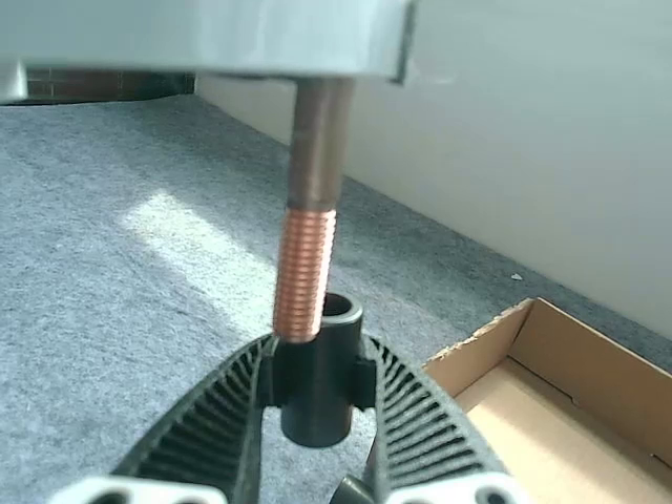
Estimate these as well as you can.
> Does pixel column 34, row 118 sit beyond the 34 centimeters mark from the camera?
Yes.
> Does pixel column 592, row 88 sit beyond the 24 centimeters mark from the camera?
Yes.
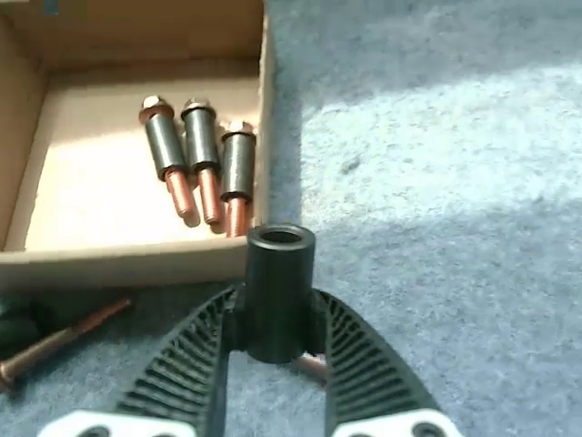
> Does the black sleeve at column 279, row 273 sit beyond the 7 centimeters mark from the camera?
Yes.
> Does pixel column 53, row 226 sit beyond the 46 centimeters mark from the camera?
No.
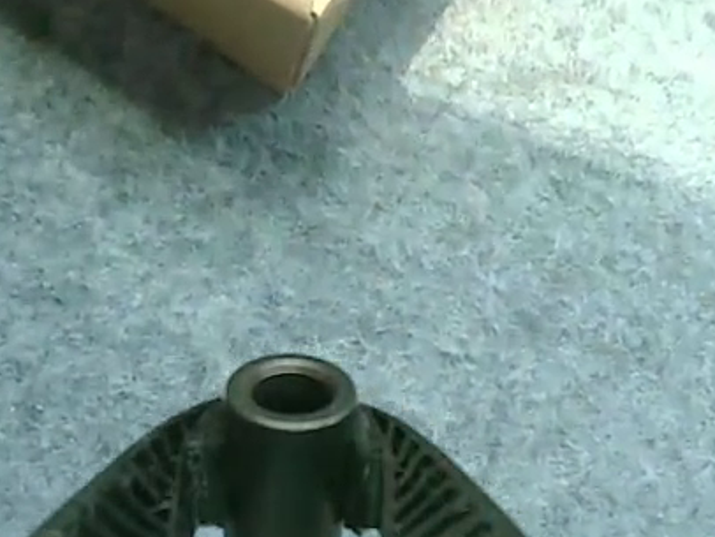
> Does the dark sleeve at column 282, row 488 sit beyond the 4.4 centimeters mark from the camera?
Yes.
> Does pixel column 490, row 175 sit beyond the 10 centimeters mark from the camera?
Yes.
